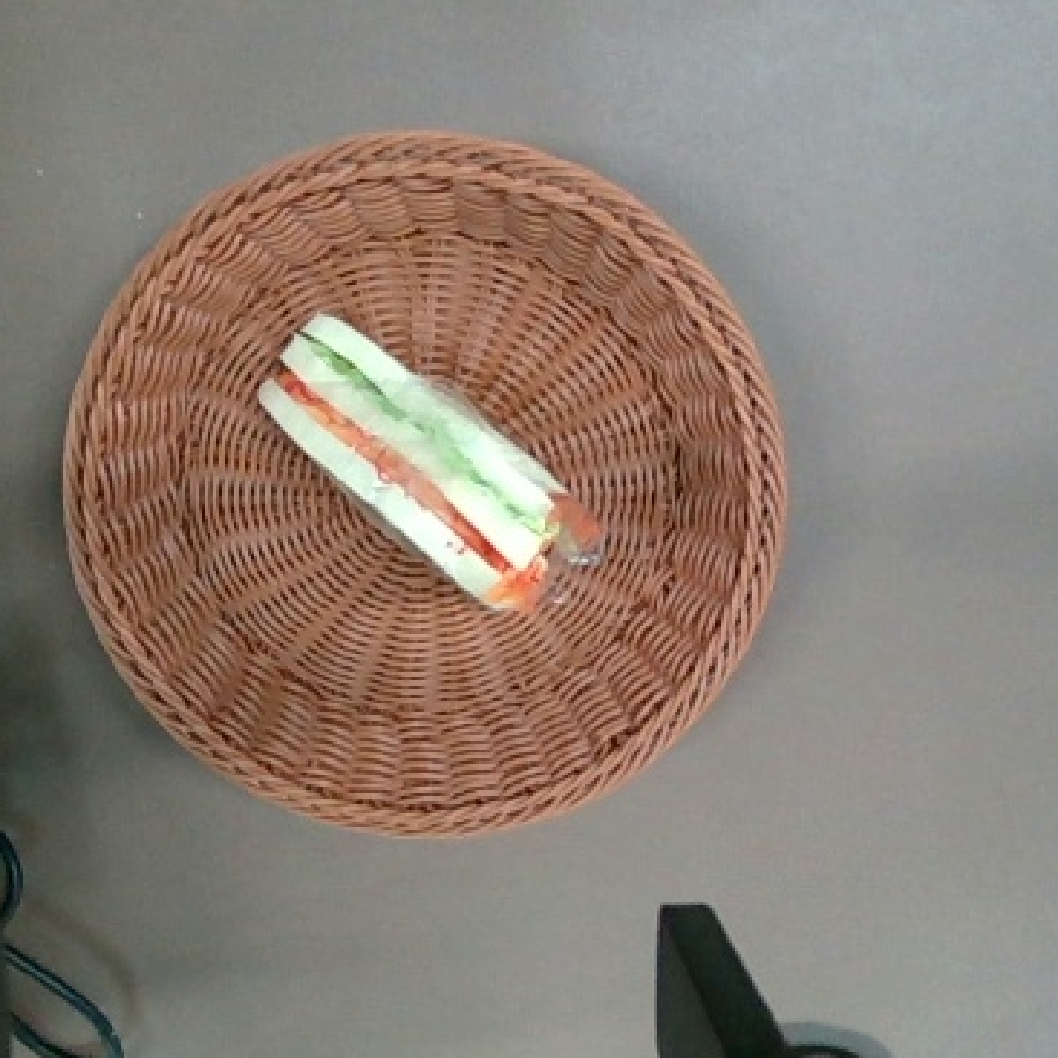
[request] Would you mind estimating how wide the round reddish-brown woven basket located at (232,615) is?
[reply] 291 millimetres
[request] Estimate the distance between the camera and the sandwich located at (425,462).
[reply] 402 millimetres
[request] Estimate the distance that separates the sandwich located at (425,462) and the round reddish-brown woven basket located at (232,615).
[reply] 154 millimetres
